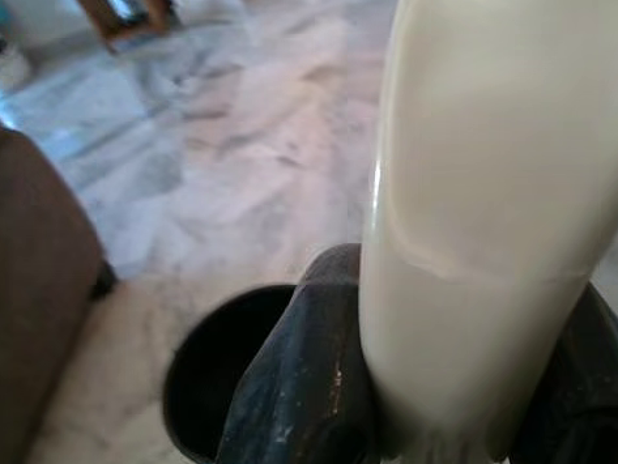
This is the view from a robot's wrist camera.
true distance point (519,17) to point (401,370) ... 5.0 centimeters
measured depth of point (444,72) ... 8.3 centimeters
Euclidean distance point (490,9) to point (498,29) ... 0.3 centimeters
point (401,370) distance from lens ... 6.0 centimeters
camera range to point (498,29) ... 7.5 centimeters
